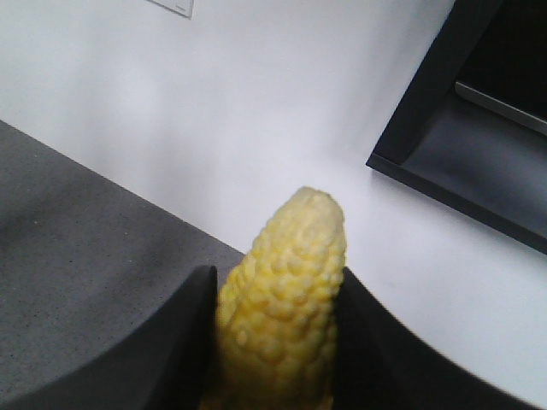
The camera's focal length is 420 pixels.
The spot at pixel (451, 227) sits 552mm from the camera.
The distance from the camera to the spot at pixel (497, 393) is 64mm.
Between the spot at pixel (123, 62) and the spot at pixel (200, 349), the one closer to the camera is the spot at pixel (200, 349).
